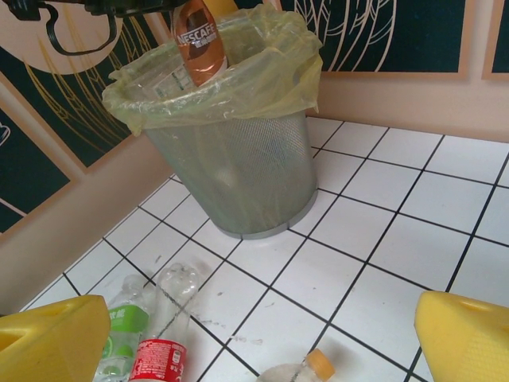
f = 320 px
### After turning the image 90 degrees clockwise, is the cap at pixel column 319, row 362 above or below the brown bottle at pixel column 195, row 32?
Below

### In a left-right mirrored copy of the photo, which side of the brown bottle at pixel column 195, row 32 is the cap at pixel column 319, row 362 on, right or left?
Left

